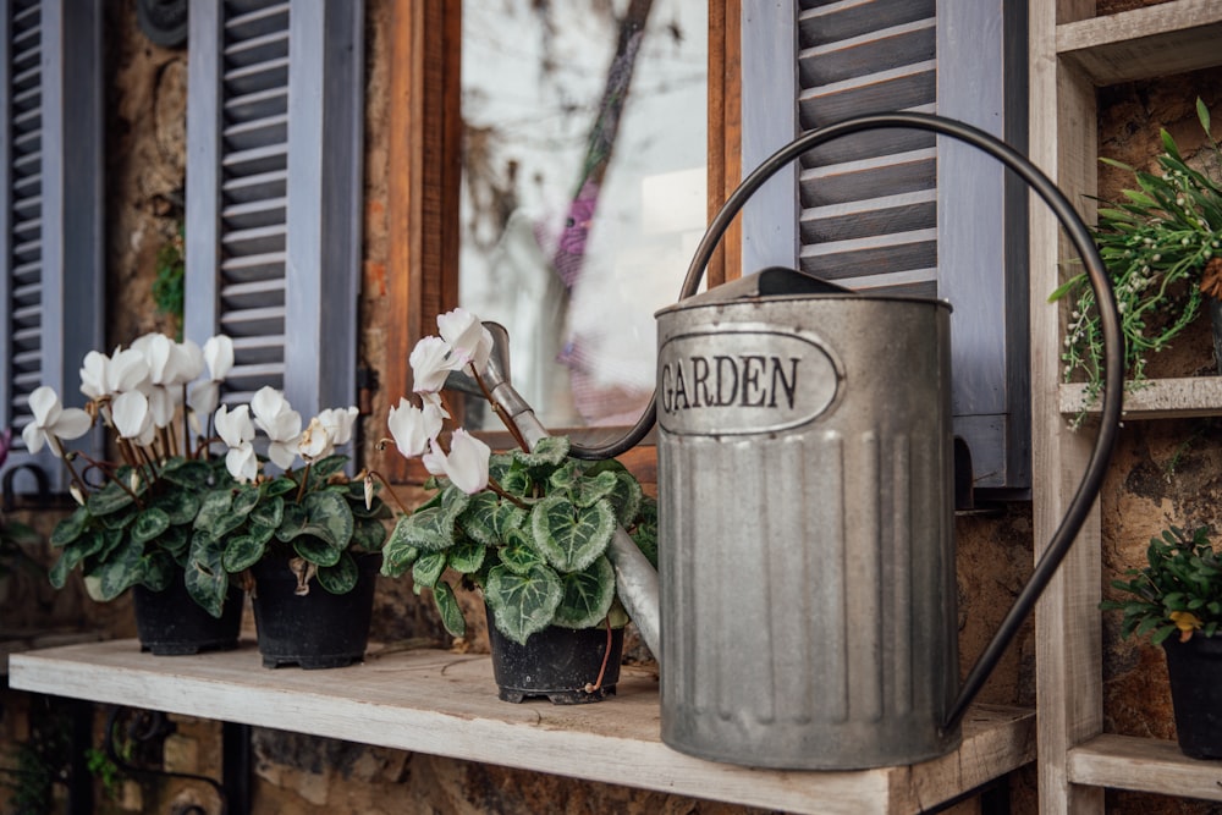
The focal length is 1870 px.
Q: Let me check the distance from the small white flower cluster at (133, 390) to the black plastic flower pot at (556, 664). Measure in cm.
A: approx 44.8 centimetres
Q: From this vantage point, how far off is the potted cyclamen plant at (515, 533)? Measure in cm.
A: Maybe 120.2 centimetres.
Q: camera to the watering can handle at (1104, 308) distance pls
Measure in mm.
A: I'd estimate 1022 millimetres.
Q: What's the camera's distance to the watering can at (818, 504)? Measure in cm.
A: About 104.3 centimetres from the camera.
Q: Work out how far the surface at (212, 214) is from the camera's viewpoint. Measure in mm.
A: 1656 millimetres, roughly.
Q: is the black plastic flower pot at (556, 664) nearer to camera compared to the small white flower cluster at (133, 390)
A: Yep
